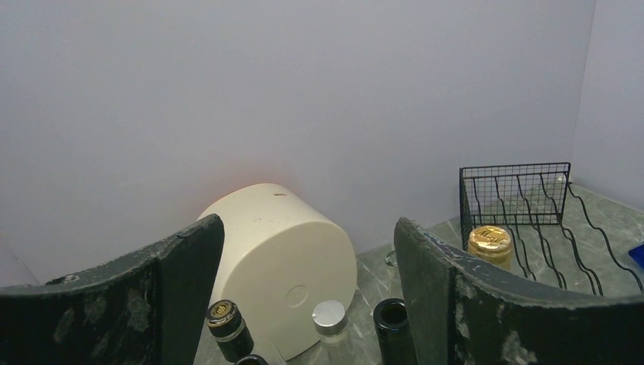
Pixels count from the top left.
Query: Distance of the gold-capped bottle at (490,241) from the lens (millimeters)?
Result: 230
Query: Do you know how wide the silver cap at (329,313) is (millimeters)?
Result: 32
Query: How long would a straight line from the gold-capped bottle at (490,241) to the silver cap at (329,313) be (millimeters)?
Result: 164
